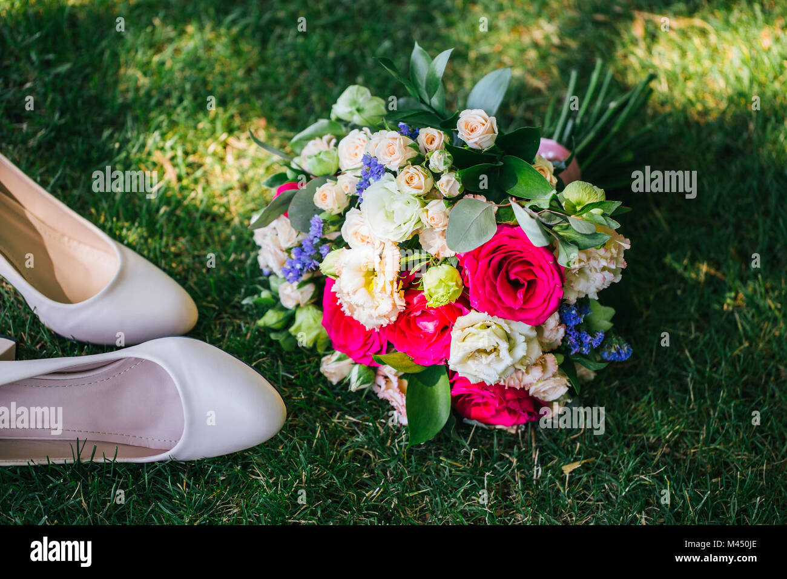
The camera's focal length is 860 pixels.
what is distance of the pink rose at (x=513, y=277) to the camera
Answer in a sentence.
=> Looking through the camera, the pink rose at (x=513, y=277) is about 0.572 metres away.
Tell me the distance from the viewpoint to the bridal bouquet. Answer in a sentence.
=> The camera is separated from the bridal bouquet by 0.592 metres.
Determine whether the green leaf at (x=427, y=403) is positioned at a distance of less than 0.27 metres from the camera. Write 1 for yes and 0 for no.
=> 0
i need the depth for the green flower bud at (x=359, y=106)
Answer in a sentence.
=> The scene depth at the green flower bud at (x=359, y=106) is 0.676 metres.
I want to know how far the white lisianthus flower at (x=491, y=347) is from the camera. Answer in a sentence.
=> Seen from the camera, the white lisianthus flower at (x=491, y=347) lies at a depth of 0.588 metres.
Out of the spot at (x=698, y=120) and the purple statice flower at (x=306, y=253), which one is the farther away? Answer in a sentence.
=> Of the spot at (x=698, y=120) and the purple statice flower at (x=306, y=253), the one sitting further away is the spot at (x=698, y=120).
